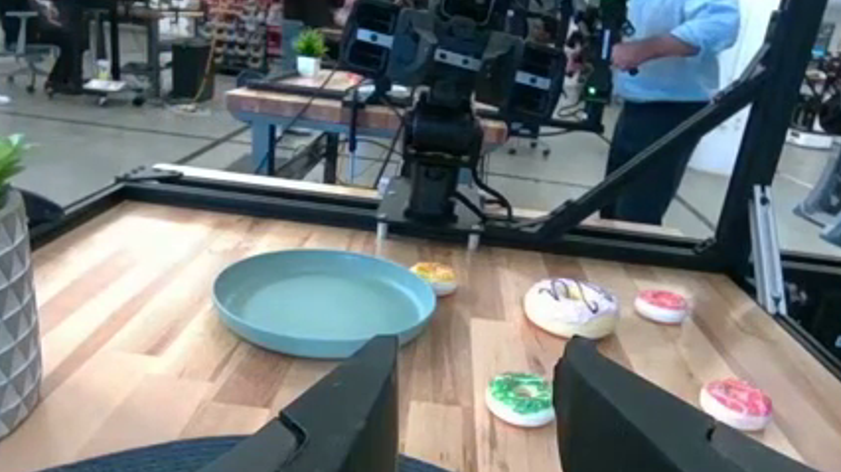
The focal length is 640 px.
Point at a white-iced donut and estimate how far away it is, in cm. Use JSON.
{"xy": [571, 307], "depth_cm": 57.7}
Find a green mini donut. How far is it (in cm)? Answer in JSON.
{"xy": [518, 392], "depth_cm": 44.5}
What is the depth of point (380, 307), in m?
0.571
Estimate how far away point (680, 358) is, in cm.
55.6
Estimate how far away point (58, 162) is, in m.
3.393
